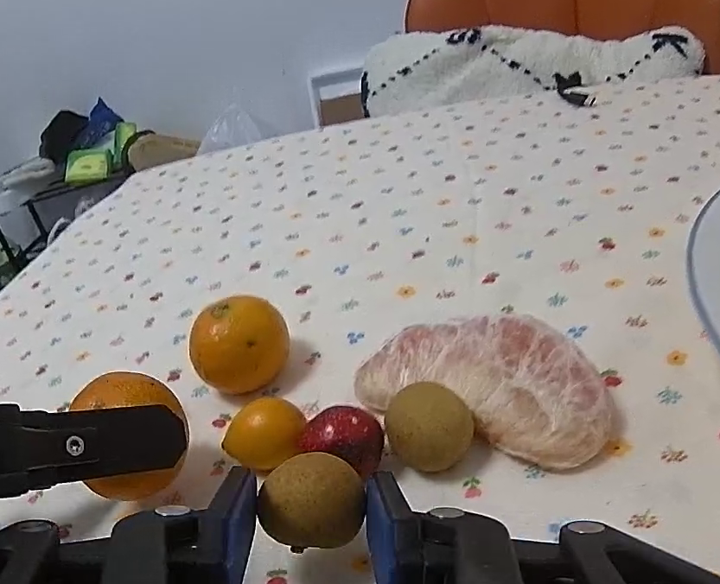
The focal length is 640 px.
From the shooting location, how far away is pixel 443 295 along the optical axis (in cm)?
27.0

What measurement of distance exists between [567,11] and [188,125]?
129.2 cm

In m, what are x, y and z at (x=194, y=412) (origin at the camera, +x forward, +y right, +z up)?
(0.244, -0.064, -0.047)

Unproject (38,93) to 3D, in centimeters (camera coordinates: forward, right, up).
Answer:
(183.9, -102.5, 65.8)

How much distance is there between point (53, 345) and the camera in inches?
12.74

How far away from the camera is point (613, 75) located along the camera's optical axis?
71.8cm

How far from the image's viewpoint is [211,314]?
0.240m

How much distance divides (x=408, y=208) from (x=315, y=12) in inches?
56.71

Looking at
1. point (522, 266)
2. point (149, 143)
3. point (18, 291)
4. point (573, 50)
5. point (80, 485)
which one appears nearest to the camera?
point (80, 485)

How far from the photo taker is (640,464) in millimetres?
171

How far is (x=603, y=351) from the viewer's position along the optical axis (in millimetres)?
215

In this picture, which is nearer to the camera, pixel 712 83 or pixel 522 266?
pixel 522 266

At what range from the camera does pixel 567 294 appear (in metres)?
0.248

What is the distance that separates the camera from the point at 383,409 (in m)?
0.215

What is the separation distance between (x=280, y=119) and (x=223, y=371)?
1645 millimetres

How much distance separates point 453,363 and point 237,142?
1481mm

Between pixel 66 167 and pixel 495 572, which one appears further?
pixel 66 167

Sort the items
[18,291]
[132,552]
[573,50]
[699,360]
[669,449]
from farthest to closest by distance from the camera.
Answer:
[573,50], [18,291], [699,360], [669,449], [132,552]

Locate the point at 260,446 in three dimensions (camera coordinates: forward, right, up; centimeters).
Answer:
(19.7, -3.1, -4.8)

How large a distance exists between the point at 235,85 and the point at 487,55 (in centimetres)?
112.9

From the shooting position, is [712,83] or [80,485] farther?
[712,83]

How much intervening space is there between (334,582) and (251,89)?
1.740 metres

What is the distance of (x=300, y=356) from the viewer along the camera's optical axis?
25.8cm
